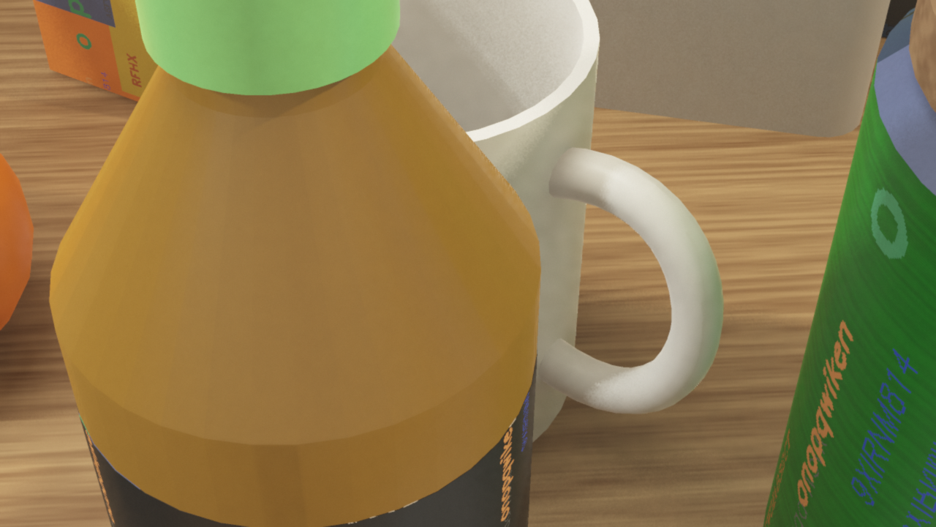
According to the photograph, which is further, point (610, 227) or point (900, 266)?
point (610, 227)

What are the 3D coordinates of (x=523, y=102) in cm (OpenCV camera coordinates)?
(1.3, -3.7, 30.8)

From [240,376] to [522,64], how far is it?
0.521 ft

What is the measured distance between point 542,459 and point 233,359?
6.20 inches

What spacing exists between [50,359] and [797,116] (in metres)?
0.215

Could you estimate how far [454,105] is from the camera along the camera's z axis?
1.051 ft

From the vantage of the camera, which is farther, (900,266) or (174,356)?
(900,266)

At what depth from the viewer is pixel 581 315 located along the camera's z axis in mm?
340

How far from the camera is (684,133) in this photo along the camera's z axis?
1.295ft

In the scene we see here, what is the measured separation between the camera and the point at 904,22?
0.709ft

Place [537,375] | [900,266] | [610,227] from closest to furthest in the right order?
[900,266]
[537,375]
[610,227]

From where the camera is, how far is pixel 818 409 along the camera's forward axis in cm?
23.5

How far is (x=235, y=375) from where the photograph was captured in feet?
0.521

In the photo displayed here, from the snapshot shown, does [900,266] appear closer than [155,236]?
No

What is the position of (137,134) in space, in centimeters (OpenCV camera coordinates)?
(-4.0, -1.5, 16.3)

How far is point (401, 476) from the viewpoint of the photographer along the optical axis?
170 mm

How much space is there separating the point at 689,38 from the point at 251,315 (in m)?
0.250

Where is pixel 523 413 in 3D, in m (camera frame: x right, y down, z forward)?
(0.008, 0.021, 0.188)

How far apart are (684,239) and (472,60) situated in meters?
0.083

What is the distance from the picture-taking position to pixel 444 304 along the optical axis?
0.165m

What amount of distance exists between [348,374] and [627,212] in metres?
0.103

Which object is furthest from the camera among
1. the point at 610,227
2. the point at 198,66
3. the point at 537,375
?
the point at 610,227

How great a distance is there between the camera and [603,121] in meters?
0.399
